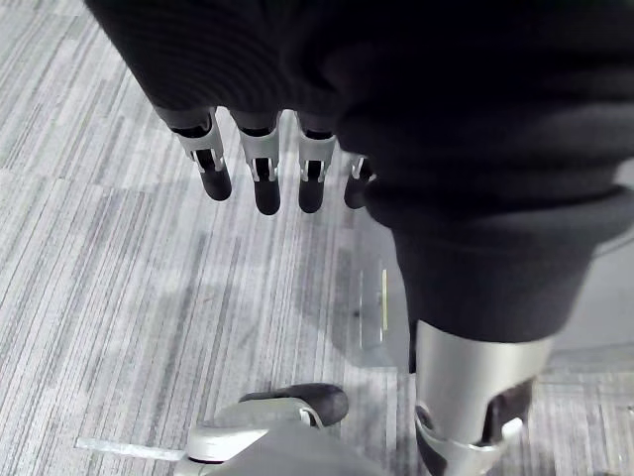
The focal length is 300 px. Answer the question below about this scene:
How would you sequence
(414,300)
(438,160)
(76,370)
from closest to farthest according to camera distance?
(438,160)
(414,300)
(76,370)

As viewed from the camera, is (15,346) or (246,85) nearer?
(246,85)

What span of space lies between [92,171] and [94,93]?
0.21m

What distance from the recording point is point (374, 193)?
3.10 inches

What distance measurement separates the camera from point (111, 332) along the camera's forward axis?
1.747 ft

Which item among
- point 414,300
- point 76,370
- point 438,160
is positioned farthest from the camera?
point 76,370

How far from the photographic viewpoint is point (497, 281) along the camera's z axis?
0.243 ft

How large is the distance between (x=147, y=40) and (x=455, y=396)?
0.12 metres

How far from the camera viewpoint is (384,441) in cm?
51.5

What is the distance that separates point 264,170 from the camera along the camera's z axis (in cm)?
16.2

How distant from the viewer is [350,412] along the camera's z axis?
525 mm

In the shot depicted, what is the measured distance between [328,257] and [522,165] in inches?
22.09

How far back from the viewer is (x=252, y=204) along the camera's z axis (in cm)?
64.3

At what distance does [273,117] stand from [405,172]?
0.229 feet

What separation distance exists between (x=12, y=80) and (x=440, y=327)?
41.88 inches

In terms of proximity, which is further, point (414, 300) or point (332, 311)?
point (332, 311)

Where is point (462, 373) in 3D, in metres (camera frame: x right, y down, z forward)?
(0.042, 0.037, 0.090)

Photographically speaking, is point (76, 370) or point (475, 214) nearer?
point (475, 214)

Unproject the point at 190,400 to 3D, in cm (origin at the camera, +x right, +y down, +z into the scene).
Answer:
(-22.3, 25.5, 50.8)

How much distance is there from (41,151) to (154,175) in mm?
248

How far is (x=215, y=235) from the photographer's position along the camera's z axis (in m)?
0.61

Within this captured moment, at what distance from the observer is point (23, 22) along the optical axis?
2.466 ft

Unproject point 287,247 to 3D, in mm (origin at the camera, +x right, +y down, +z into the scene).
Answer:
(-73, -3, 617)
